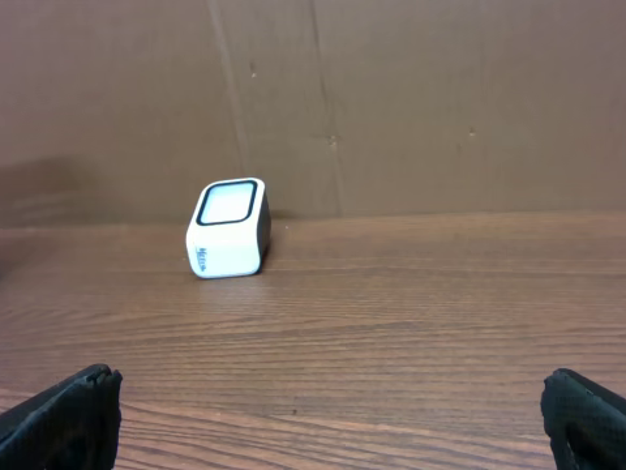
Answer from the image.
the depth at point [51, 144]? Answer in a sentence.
Point [51, 144] is at a depth of 29.8 inches.

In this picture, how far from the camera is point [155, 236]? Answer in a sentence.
In camera coordinates, point [155, 236] has a depth of 27.5 inches.

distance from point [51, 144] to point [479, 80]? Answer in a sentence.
The direct distance between point [51, 144] and point [479, 80] works out to 27.7 inches.

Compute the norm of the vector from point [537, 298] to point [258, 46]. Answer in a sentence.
The straight-line distance between point [537, 298] and point [258, 46] is 18.5 inches.

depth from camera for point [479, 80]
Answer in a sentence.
The estimated depth of point [479, 80] from the camera is 20.5 inches.

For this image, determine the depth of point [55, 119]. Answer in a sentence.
From where the picture was taken, point [55, 119] is about 28.9 inches away.

